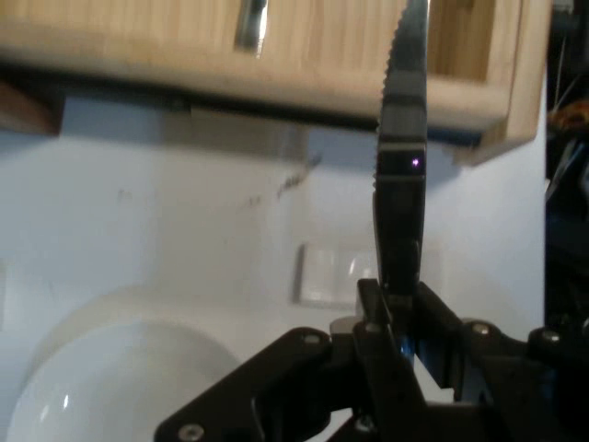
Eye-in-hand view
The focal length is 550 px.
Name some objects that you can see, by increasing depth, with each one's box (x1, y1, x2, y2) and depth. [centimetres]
- wooden drawer box: [0, 0, 551, 161], 30.7 cm
- white bowl: [6, 322, 238, 442], 39.3 cm

